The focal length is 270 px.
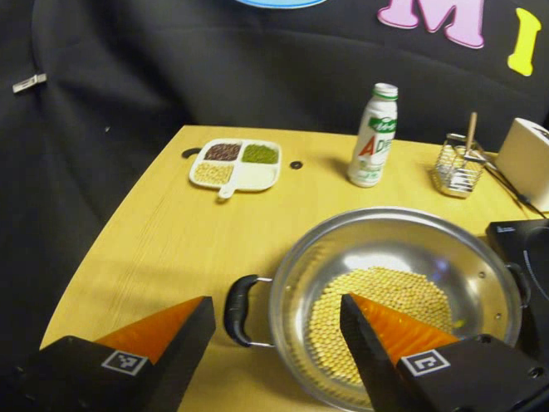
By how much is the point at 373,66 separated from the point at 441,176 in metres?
0.366

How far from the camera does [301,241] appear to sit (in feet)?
0.881

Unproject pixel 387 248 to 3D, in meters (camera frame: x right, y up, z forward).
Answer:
(0.144, -0.065, 0.316)

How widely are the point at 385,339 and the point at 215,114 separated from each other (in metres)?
0.655

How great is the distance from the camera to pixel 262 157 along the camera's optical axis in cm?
49.8

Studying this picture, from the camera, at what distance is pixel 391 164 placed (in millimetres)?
527

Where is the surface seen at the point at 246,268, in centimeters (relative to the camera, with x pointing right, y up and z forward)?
(-3.5, -8.9, 32.2)

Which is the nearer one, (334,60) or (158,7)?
(158,7)

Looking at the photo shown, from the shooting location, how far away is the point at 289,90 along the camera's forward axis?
0.610 meters

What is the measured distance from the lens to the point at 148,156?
0.699 m

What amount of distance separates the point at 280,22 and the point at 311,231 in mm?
545

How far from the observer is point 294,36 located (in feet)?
1.660

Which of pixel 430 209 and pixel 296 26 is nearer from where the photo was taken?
pixel 430 209

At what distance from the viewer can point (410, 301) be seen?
0.280 m

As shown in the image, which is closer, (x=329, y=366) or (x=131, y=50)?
(x=329, y=366)

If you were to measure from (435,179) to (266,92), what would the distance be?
463 mm

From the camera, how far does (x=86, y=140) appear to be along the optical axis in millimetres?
557
